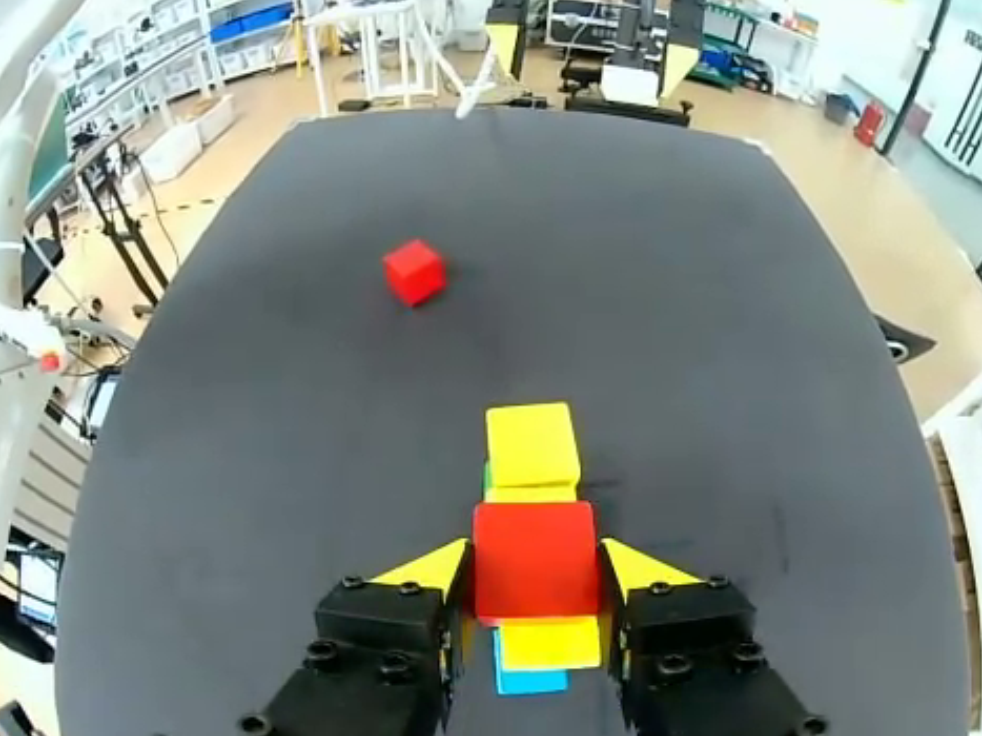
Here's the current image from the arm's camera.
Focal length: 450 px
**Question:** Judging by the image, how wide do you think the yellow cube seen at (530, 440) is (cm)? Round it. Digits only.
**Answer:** 3

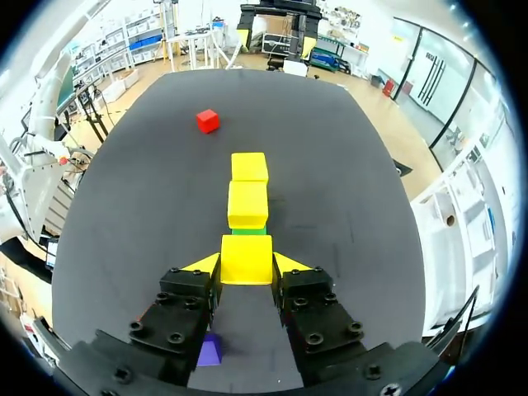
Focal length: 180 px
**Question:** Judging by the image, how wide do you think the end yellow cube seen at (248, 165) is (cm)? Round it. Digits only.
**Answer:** 3

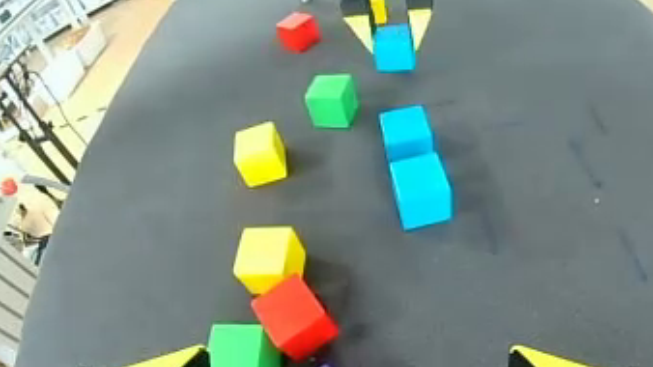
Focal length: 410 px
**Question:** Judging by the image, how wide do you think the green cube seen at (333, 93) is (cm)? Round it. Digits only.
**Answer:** 4

